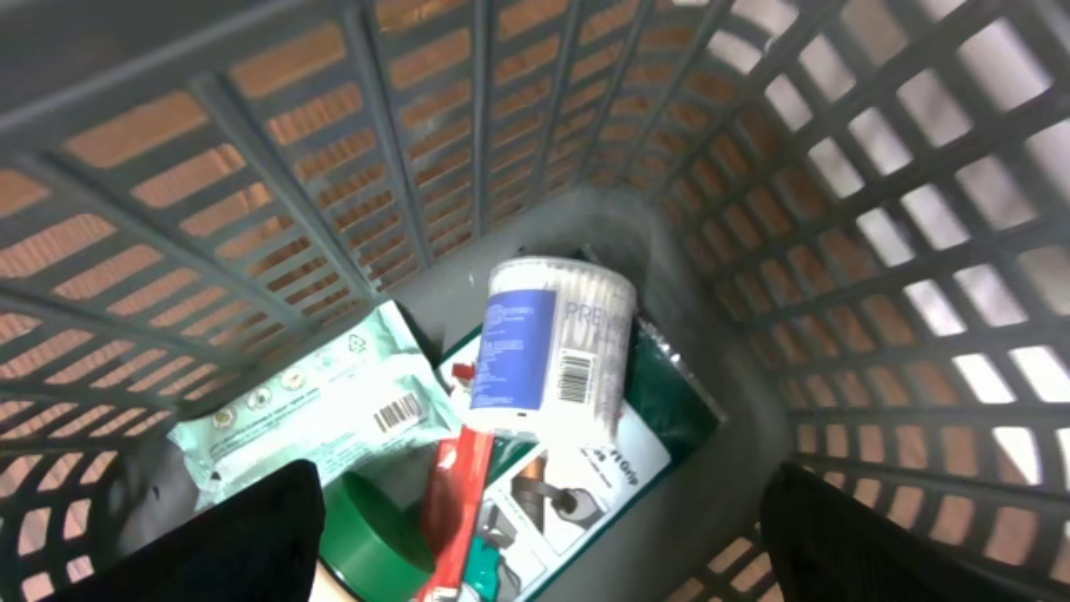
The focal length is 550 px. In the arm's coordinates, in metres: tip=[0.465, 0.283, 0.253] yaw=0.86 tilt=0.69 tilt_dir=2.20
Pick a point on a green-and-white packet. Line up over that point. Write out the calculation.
Green-and-white packet: pixel (355, 407)
Spot straight below the gripper: (466, 441)
Error right in the image ≈ -0.060 m
Error up in the image ≈ 0.018 m
Image right, in the arm's axes = (cos(yaw), sin(yaw)) = (cos(0.86), sin(0.86)) = (0.652, 0.758)
Image up, in the arm's axes = (-sin(yaw), cos(yaw)) = (-0.758, 0.652)
Move = error right × image right + error up × image up = -0.060 × (0.652, 0.758) + 0.018 × (-0.758, 0.652) = (-0.053, -0.034) m
New position = tip + move = (0.465, 0.283) + (-0.053, -0.034) = (0.412, 0.249) m
Length of the move = √((-0.053)² + (-0.034)²) = 0.063 m
Lined up before the move (within 0.02 m)? 0.063 ≥ 0.02, so no
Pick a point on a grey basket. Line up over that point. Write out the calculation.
Grey basket: pixel (288, 159)
Spot straight below the gripper: (466, 441)
Error right in the image ≈ -0.062 m
Error up in the image ≈ 0.085 m
Image right, in the arm's axes = (cos(yaw), sin(yaw)) = (cos(0.86), sin(0.86)) = (0.652, 0.758)
Image up, in the arm's axes = (-sin(yaw), cos(yaw)) = (-0.758, 0.652)
Move = error right × image right + error up × image up = -0.062 × (0.652, 0.758) + 0.085 × (-0.758, 0.652) = (-0.105, 0.008) m
New position = tip + move = (0.465, 0.283) + (-0.105, 0.008) = (0.360, 0.291) m
Length of the move = √((-0.105)² + 0.008²) = 0.105 m
Lined up before the move (within 0.02 m)? 0.105 ≥ 0.02, so no
